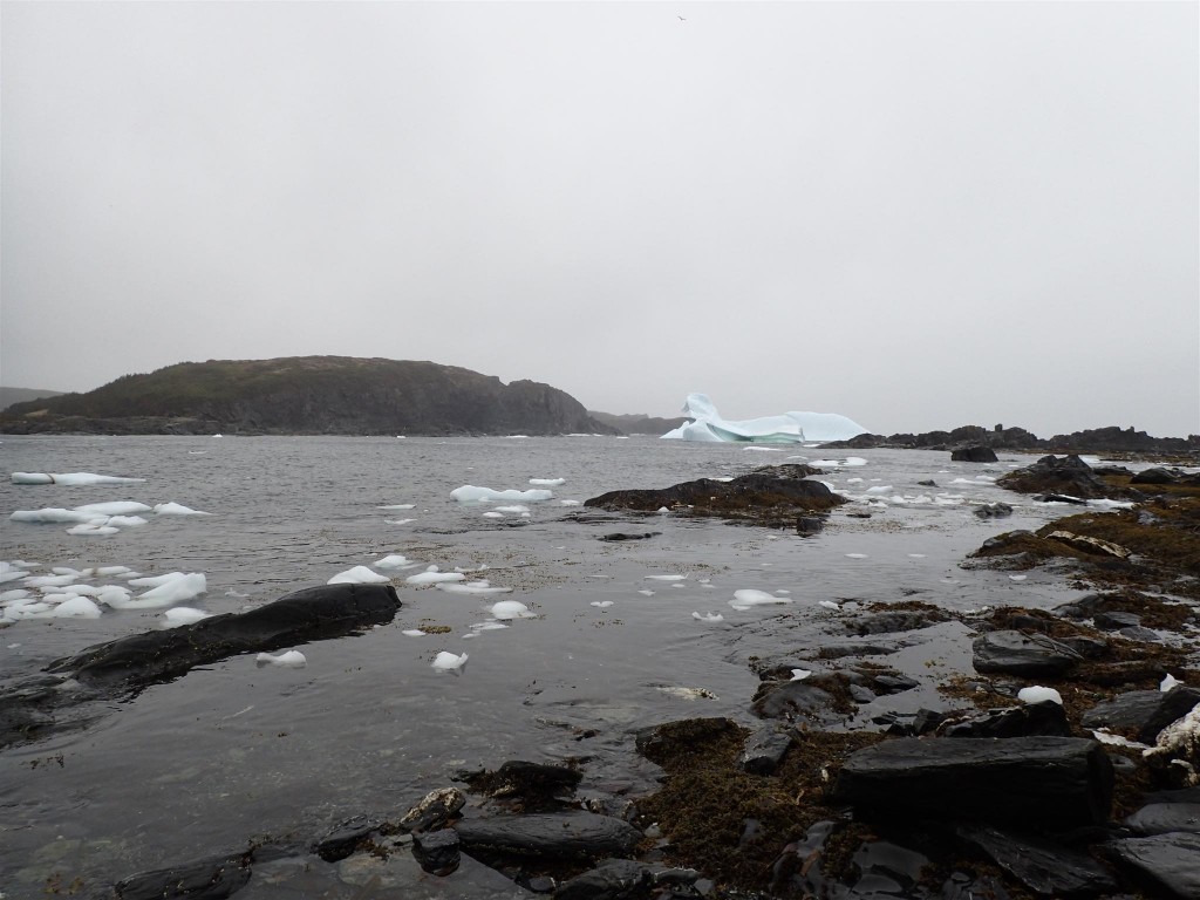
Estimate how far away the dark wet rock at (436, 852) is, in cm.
377.5
